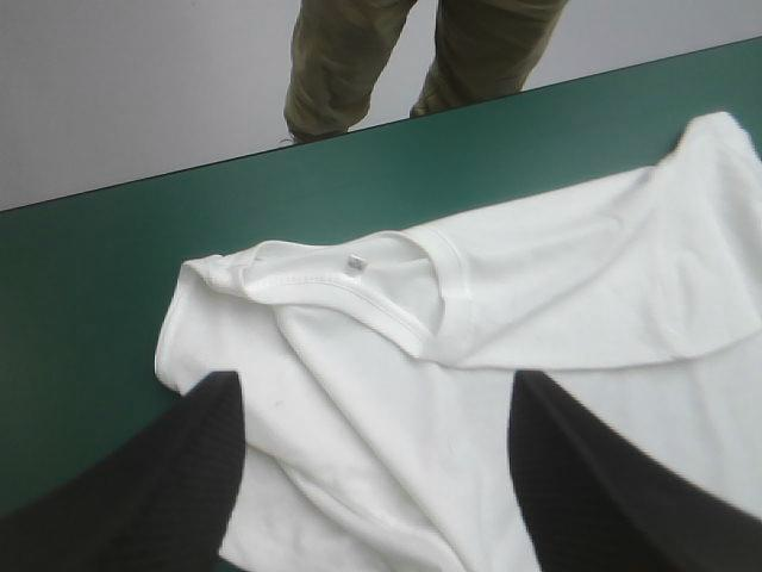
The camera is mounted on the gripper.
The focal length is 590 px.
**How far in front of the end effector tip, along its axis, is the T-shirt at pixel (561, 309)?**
About 30.4 centimeters.

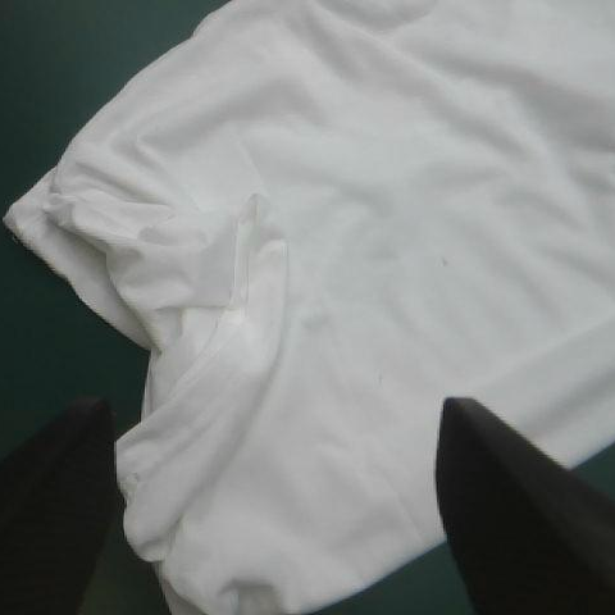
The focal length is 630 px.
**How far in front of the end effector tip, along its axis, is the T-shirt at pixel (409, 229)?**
About 20.5 centimeters.

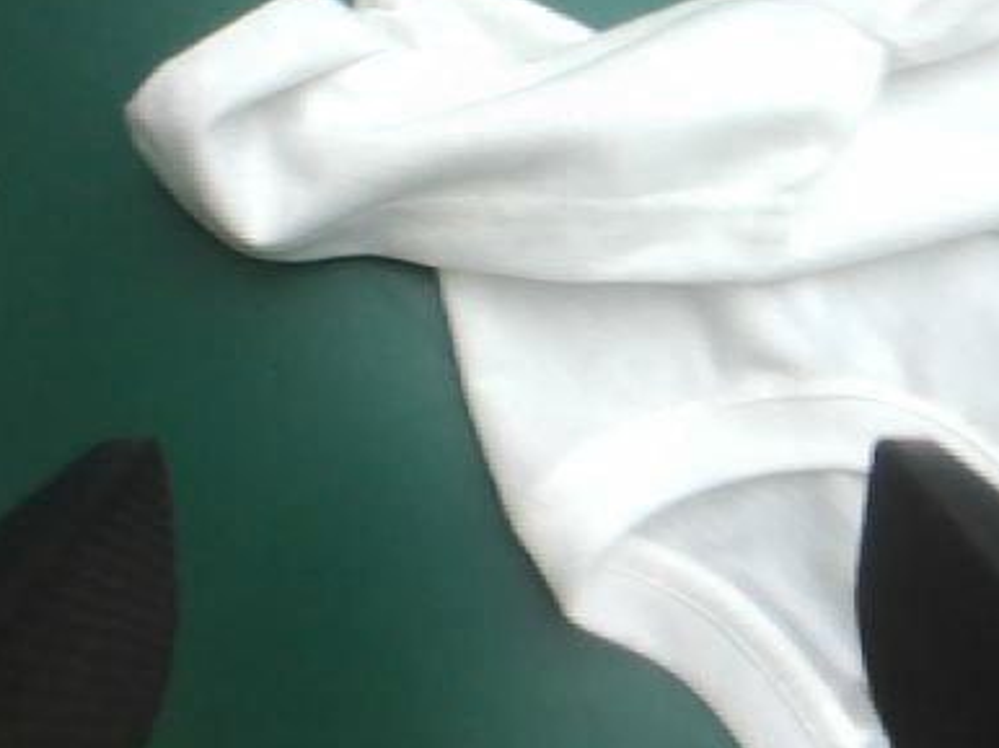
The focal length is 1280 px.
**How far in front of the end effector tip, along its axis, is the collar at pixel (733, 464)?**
About 18.2 centimeters.

